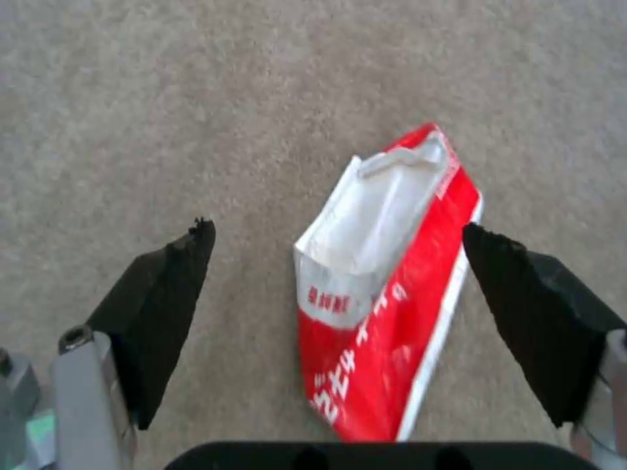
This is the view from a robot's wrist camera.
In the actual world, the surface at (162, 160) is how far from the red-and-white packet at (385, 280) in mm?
142 millimetres

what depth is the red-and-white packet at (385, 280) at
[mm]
180 millimetres

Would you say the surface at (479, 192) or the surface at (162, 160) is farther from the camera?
the surface at (479, 192)

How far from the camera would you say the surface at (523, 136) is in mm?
256 millimetres

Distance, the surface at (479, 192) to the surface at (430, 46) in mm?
101 millimetres

